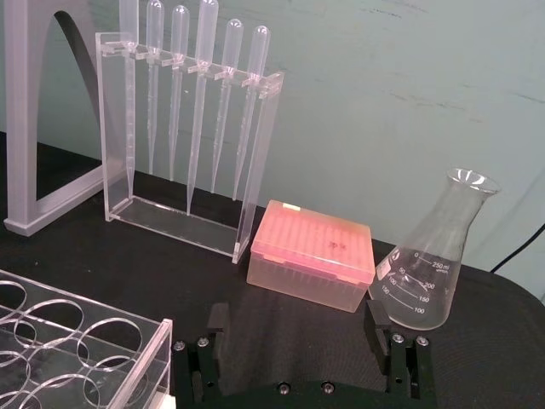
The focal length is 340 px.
1. Which one is farther, camera-wise: point [68, 83] or point [191, 158]?
point [68, 83]
2. Which is the more distant of point [180, 169] and point [418, 331]?
point [180, 169]
3. Estimate how far from the lens point [491, 102] is. (in inches)
24.6 inches
4. Which is further off, point [30, 147] or point [497, 112]?
point [497, 112]
5. How much distance lies between point [180, 169] and point [418, 331], point to point in inches?
25.2 inches
6. What's the distance between point [30, 147] and point [191, 158] in inches?
5.5 inches
